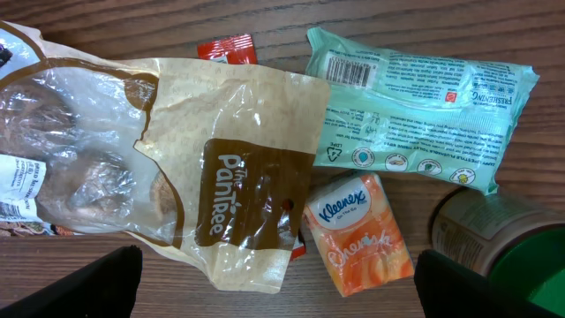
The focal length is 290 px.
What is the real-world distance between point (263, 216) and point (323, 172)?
51 mm

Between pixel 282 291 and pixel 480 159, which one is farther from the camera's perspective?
pixel 282 291

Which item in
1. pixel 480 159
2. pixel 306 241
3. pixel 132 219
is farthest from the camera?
pixel 306 241

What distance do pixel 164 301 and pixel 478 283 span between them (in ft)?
0.754

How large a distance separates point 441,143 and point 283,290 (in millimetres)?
154

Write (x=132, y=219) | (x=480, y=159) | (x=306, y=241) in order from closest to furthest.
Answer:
(x=480, y=159), (x=132, y=219), (x=306, y=241)

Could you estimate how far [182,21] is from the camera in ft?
0.576

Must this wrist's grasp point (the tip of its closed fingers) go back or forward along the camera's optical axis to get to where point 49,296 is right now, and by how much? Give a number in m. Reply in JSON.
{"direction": "back", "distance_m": 0.033}

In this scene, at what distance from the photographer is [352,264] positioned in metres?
0.185

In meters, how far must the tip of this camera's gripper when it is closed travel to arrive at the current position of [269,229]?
0.089

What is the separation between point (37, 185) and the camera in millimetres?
176

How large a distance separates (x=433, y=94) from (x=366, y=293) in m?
0.154

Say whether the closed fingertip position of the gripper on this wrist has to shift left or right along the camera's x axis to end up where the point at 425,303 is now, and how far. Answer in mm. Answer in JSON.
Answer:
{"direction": "right", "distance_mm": 46}

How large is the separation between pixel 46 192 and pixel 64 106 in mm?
55

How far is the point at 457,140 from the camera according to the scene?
16.0 centimetres

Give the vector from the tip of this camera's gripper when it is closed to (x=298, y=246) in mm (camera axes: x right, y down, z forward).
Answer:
(14, 29, 112)

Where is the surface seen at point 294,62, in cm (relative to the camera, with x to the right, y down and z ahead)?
(0.9, -6.0, 17.9)

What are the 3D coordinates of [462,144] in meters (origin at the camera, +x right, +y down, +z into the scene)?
(0.102, -0.007, 0.159)

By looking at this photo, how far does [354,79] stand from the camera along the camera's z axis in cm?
16.4

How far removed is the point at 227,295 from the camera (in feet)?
0.738

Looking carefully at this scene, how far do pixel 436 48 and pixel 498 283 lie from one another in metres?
0.133

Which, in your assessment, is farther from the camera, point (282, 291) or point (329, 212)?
point (282, 291)

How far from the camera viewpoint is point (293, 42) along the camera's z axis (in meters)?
0.176

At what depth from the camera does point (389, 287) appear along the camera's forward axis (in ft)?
0.713

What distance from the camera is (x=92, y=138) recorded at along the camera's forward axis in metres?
0.178

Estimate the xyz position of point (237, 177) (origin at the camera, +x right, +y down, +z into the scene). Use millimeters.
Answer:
(-25, 11, 170)
